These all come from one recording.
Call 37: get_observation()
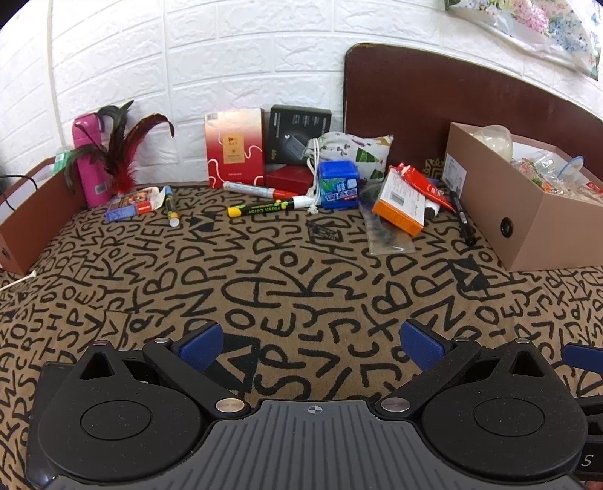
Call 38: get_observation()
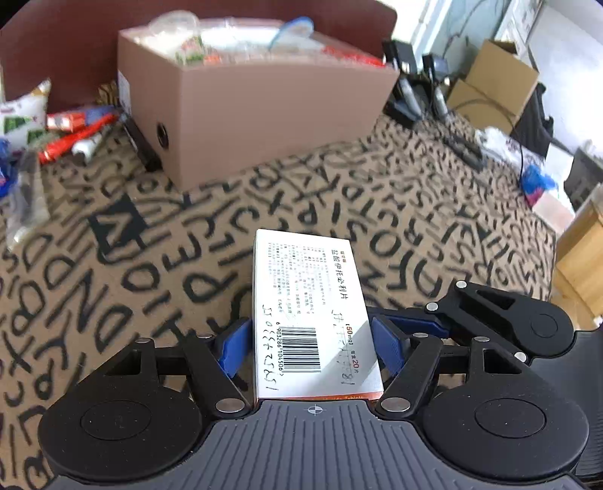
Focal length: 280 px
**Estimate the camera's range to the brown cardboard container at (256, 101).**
20.7cm.

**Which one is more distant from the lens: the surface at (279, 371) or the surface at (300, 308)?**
The surface at (300, 308).

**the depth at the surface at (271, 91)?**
20.8cm.

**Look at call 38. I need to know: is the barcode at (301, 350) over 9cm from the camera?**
Yep.

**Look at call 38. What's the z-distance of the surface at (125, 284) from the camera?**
16.3cm.

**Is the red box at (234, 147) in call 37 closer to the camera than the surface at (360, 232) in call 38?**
Nope.

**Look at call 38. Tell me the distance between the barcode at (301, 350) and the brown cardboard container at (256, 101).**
19.4cm.

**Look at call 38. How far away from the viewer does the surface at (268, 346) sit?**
12.6cm.

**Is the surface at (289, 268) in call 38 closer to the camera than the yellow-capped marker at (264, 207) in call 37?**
Yep.

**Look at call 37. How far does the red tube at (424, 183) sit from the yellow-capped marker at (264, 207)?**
24.2cm.

